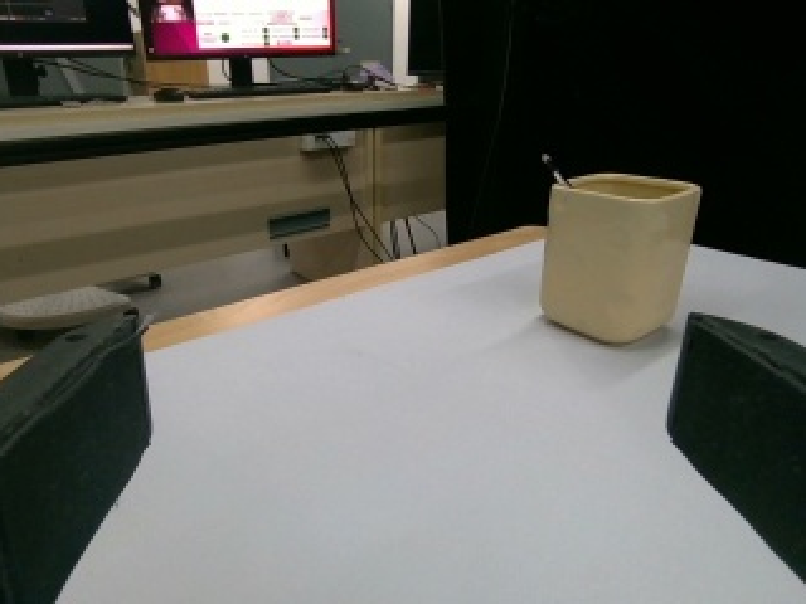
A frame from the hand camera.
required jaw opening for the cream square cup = 10 cm.
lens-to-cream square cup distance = 36 cm.
